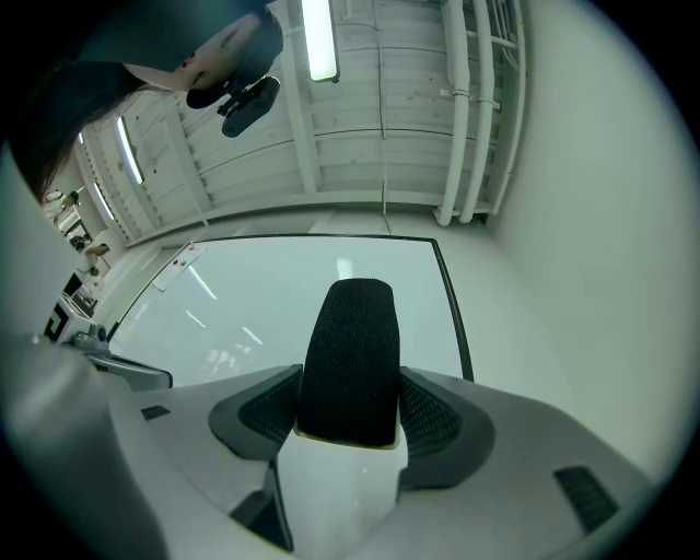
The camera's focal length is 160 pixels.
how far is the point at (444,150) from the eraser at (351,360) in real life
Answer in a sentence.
In the real scene, the eraser at (351,360) and the point at (444,150) are separated by 1.78 metres, point to point.
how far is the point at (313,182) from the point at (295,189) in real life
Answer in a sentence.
In the real scene, the point at (295,189) and the point at (313,182) are separated by 0.35 metres, point to point.
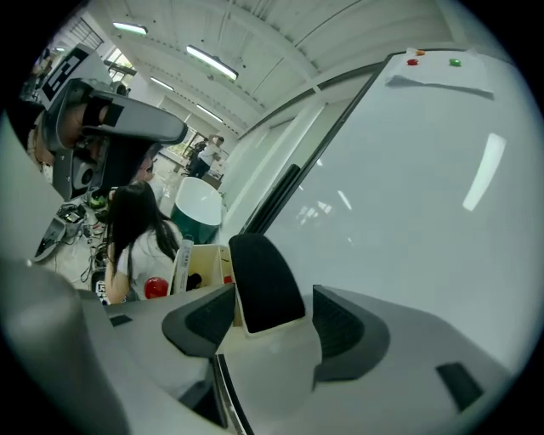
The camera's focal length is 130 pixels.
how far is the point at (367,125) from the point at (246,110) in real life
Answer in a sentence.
In the real scene, the point at (246,110) and the point at (367,125) are separated by 4.57 metres, point to point.
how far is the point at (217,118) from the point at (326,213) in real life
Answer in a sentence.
In the real scene, the point at (326,213) and the point at (217,118) are separated by 6.16 metres, point to point.
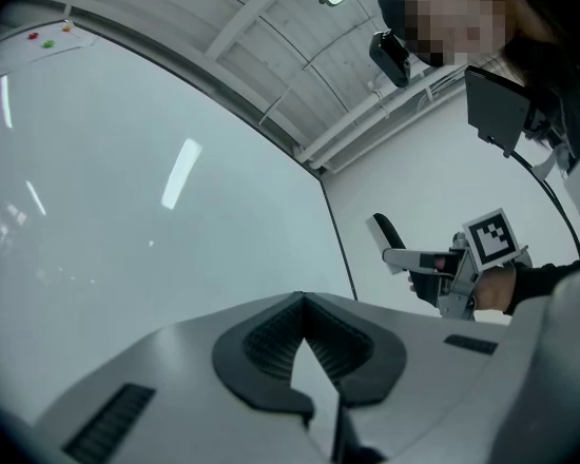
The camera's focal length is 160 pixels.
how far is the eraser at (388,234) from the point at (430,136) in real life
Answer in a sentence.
In the real scene, the point at (430,136) and the eraser at (388,234) are separated by 1.72 metres, point to point.
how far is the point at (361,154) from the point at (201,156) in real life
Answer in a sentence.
In the real scene, the point at (201,156) and the point at (361,154) are separated by 1.72 metres, point to point.
